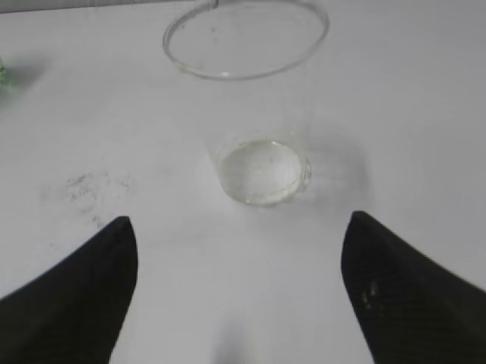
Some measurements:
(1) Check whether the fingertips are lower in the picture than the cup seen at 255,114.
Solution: Yes.
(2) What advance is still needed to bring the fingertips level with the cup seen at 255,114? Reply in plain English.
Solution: About 5.8 centimeters, forward only.
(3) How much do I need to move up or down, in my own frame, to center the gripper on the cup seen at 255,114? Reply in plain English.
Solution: 2.8 centimeters up in the tool frame.
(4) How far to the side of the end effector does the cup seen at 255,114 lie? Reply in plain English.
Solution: For the cup seen at 255,114: 0.7 centimeters right.
